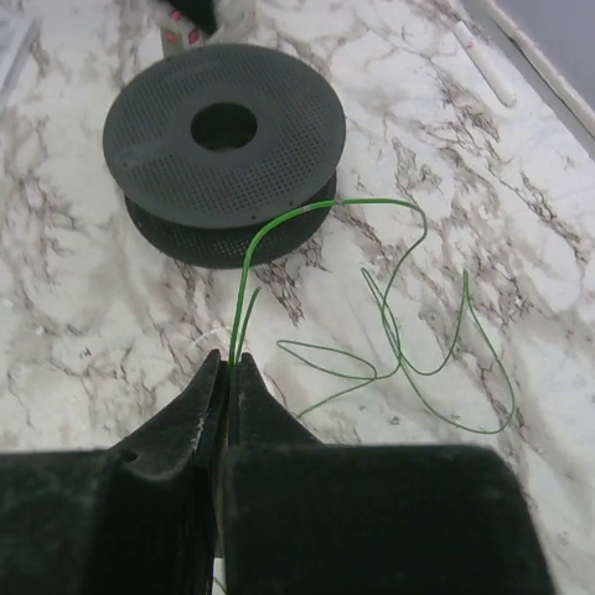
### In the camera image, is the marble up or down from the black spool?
down

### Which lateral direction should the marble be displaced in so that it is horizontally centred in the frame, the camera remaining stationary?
right

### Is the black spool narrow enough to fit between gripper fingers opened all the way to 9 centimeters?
no

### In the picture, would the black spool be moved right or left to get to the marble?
left

